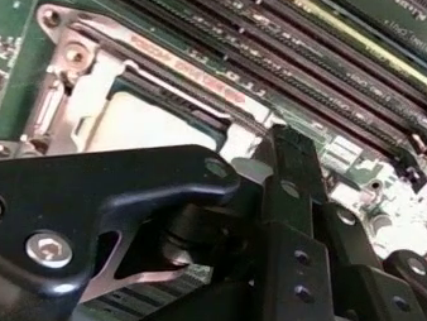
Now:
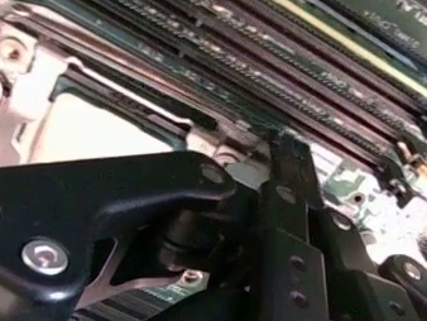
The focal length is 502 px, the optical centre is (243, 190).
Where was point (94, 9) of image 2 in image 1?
[149, 17]
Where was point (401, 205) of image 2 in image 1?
[415, 190]
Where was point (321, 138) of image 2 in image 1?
[345, 130]
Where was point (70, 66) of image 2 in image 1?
[126, 68]
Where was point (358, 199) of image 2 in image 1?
[375, 185]
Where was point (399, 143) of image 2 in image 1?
[414, 135]
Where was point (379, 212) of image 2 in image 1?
[394, 198]
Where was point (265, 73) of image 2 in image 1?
[297, 74]
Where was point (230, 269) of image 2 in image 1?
on the gripper
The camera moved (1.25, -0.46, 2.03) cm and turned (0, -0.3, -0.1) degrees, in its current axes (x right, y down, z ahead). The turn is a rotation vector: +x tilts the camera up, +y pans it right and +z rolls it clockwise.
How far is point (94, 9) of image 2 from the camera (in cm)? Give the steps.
Match in image 1: (149, 17)
Lens distortion: small
Without the rotation = (149, 17) rotated by (0, 0.3, 0.1) degrees = (152, 17)
Shift in x = 152 - 94 = 58 px
Pixels from centre = 152 - 243 = -91 px
Depth = (focal length × move right - pixels from centre × move ahead) / shift = (502 × 1.25 - (-91) × 2.03) / 58 = (627.5 - (-184.73)) / 58 = 812.23 / 58 = 14.0 cm
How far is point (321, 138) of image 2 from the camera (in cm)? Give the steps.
Match in image 1: (345, 130)
Lens distortion: small
Without the rotation = (345, 130) rotated by (0, 0.3, 0.1) degrees = (348, 130)
Shift in x = 348 - 321 = 27 px
Pixels from centre = 348 - 243 = 105 px
Depth = (focal length × move right - pixels from centre × move ahead) / shift = (502 × 1.25 - 105 × 2.03) / 27 = (627.5 - 213.15) / 27 = 414.35 / 27 = 15.3 cm
